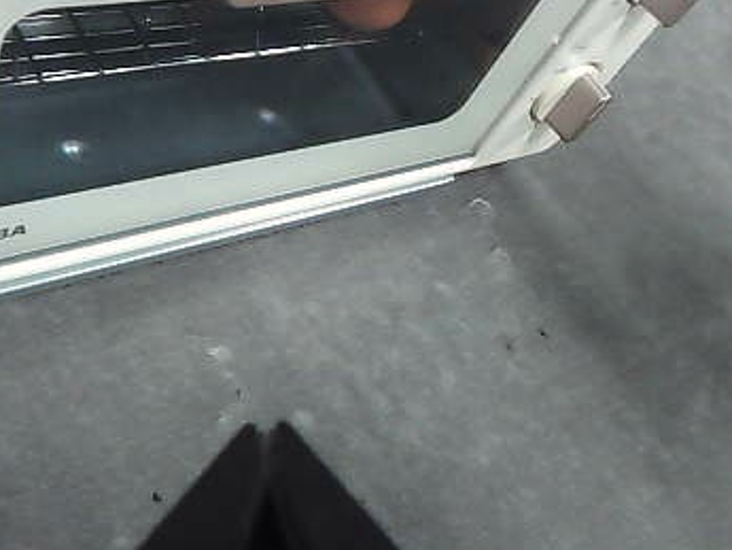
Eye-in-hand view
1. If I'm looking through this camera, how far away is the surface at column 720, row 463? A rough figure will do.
49 cm
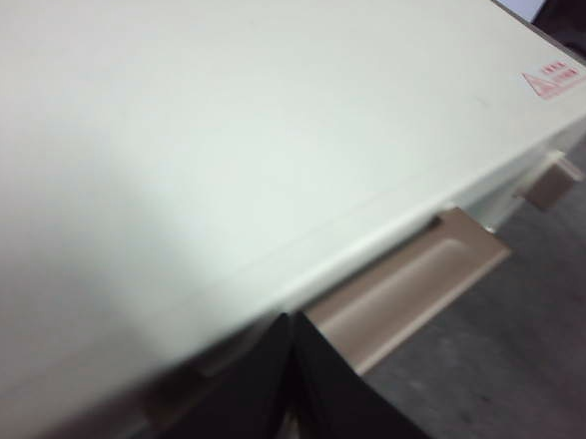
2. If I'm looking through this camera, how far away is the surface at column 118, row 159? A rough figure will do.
14 cm
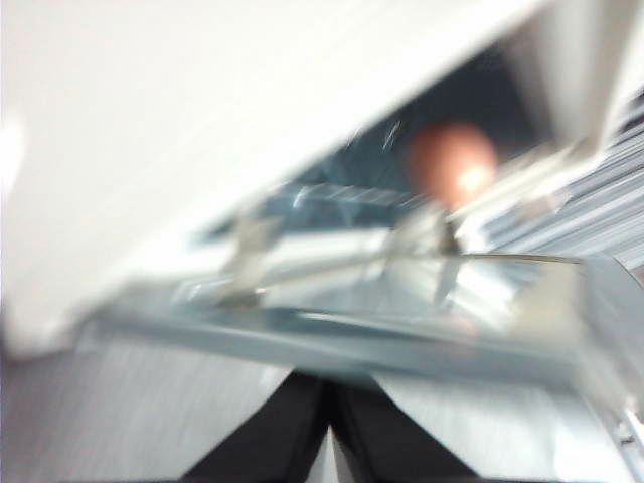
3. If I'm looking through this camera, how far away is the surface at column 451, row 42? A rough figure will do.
8 cm
